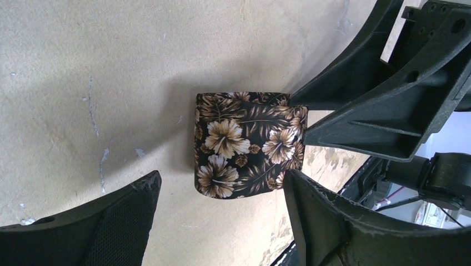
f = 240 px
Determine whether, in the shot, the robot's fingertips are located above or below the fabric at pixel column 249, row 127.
The robot's fingertips appear below the fabric at pixel column 249, row 127 in the shot.
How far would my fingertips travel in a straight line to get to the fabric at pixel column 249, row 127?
That's about 34 millimeters.
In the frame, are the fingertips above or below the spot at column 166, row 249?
In the frame, the fingertips are above the spot at column 166, row 249.
